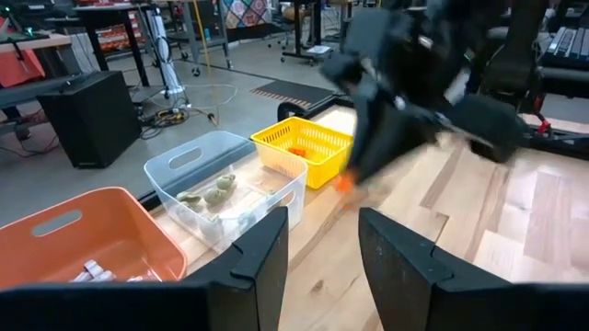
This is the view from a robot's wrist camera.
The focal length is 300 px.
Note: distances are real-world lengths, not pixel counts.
Question: Distance, the spot at pixel (120, 235) to the spot at pixel (296, 86)?
Answer: Estimated: 3.498m.

Question: Give me the direct distance from the spot at pixel (202, 132) to the spot at pixel (467, 152).
Answer: It comes to 2.485m.

Question: The spot at pixel (467, 152) and the spot at pixel (296, 86): which one is nearer to the camera?
Answer: The spot at pixel (467, 152) is closer to the camera.

Question: As seen in the photo, which lies farther from the camera: the spot at pixel (574, 258) or the spot at pixel (202, 132)?
Answer: The spot at pixel (202, 132) is the farther one.

Question: I'd like the distance from the camera to the spot at pixel (135, 106).
Answer: Estimated at 3.040m.

